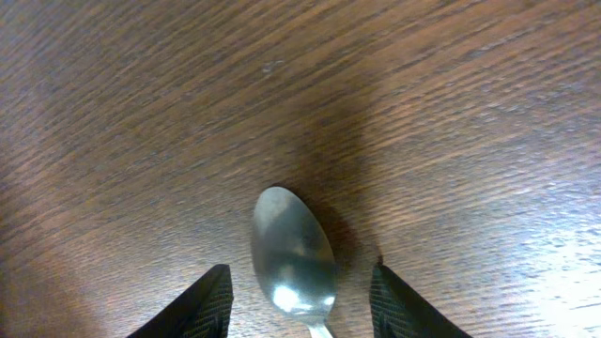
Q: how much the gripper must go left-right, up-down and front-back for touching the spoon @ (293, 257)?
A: 0.1 cm left, 0.6 cm up, 0.3 cm forward
